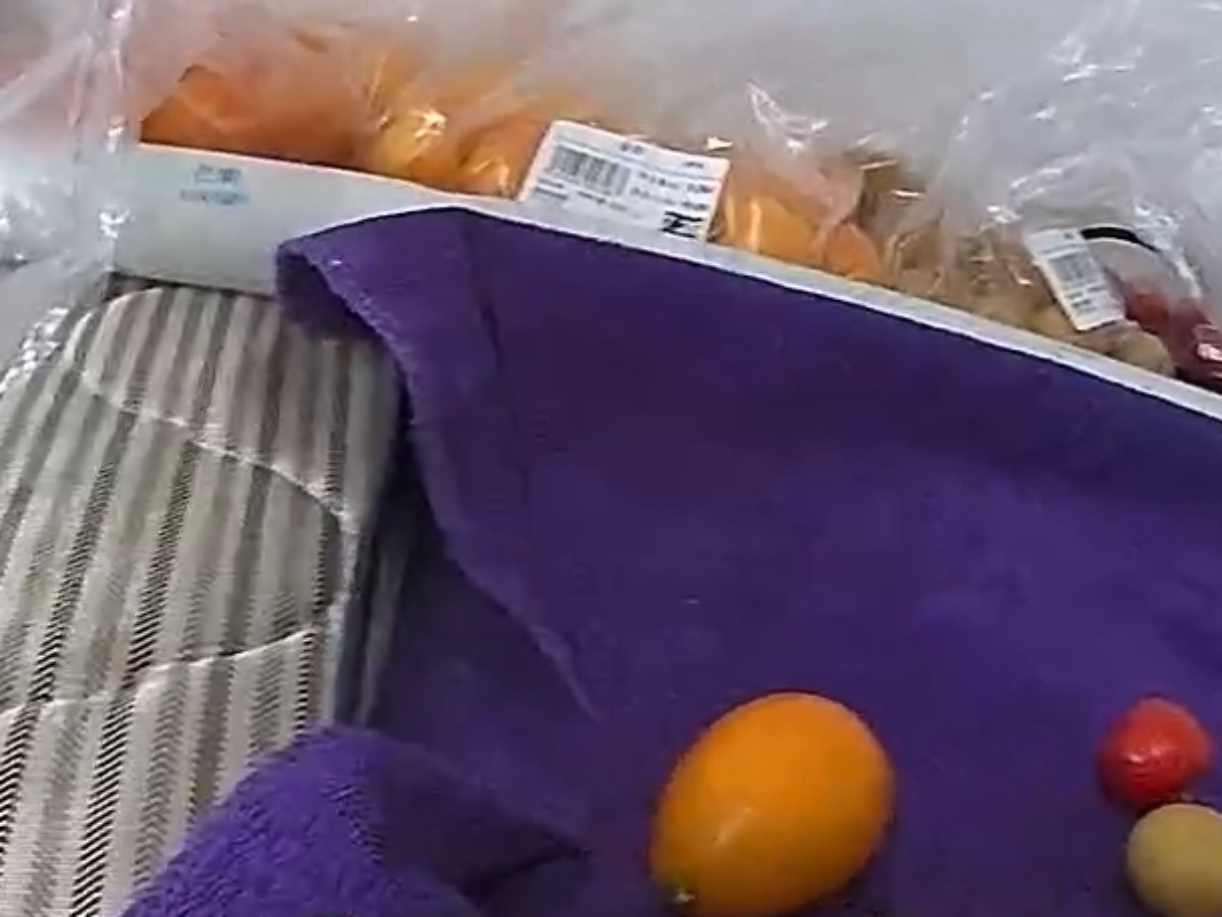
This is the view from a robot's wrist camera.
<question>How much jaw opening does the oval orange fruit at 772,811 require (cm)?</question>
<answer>4.1 cm</answer>
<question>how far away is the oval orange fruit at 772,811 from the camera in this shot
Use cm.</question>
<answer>17.7 cm</answer>
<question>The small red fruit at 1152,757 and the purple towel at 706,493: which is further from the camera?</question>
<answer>the purple towel</answer>
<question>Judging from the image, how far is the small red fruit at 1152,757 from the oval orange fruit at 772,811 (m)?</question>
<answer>0.096 m</answer>
